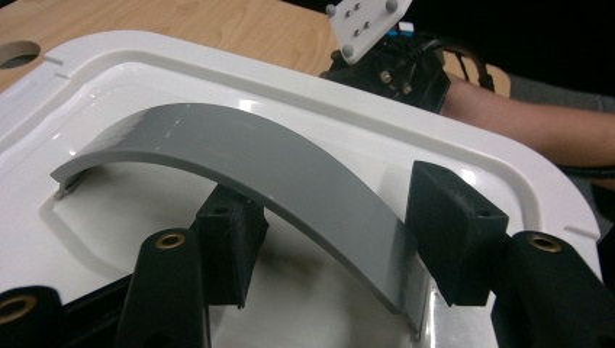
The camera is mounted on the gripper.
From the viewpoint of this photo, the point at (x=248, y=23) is 40.4cm away.
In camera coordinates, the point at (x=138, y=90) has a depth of 17.2cm.
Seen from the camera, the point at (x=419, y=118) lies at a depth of 16.6cm.
